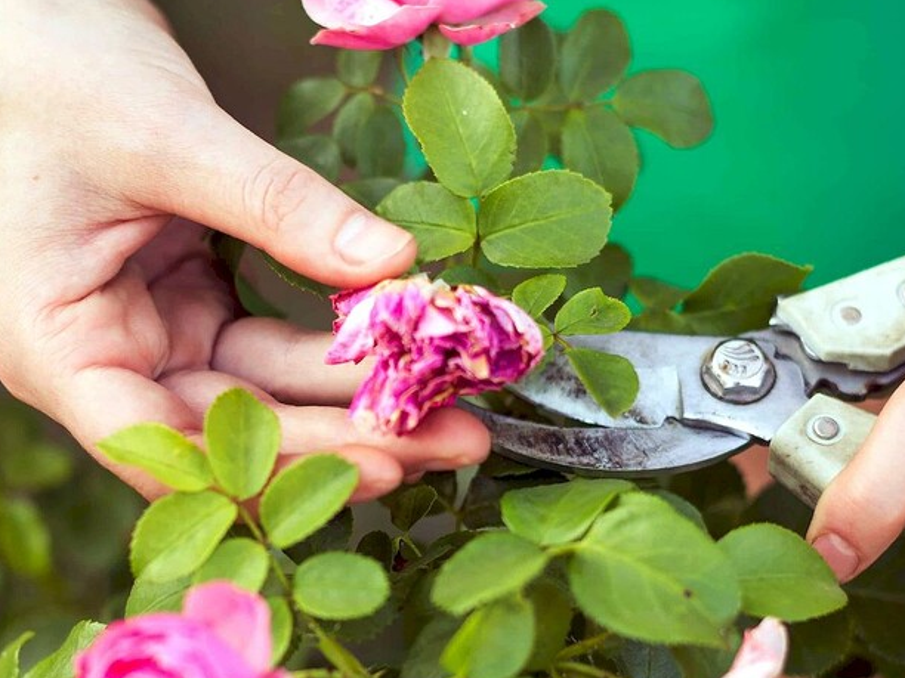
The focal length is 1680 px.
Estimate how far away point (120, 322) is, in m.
0.478
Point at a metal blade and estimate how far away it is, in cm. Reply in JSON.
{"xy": [609, 445], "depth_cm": 42.5}
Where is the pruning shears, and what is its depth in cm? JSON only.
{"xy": [760, 386], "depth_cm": 42.6}
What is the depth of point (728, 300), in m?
0.458
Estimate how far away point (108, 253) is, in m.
0.482
